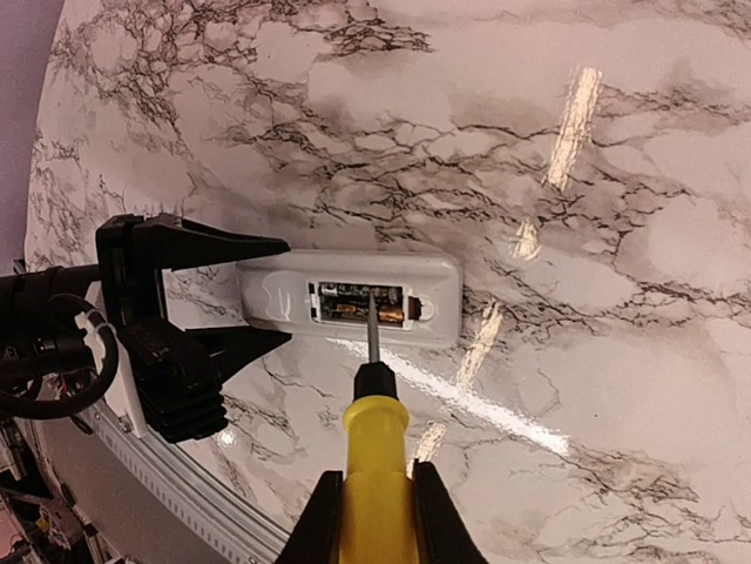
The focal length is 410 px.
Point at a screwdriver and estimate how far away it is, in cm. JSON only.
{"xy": [377, 508], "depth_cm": 7.6}
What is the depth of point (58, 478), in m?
0.646
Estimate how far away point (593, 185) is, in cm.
17.1
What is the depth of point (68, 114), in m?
0.364
